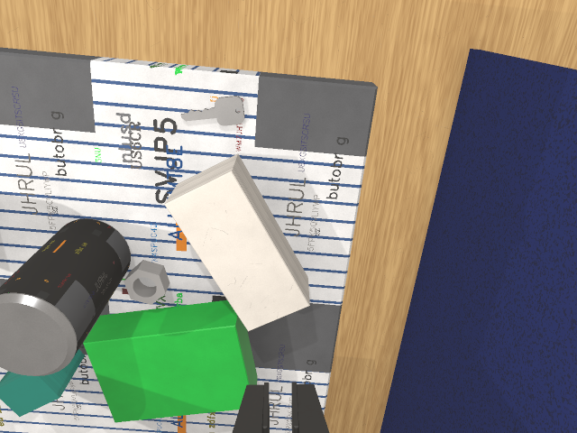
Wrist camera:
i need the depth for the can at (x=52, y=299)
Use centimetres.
29.6 cm from the camera.
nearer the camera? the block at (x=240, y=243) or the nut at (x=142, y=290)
The block, I think.
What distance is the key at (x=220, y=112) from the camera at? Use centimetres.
Depth: 35.7 cm.
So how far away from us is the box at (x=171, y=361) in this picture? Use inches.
Estimated at 16.0 in.
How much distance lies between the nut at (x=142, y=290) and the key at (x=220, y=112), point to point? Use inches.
My estimate is 6.9 in.
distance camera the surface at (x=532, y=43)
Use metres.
Maybe 0.909 m.
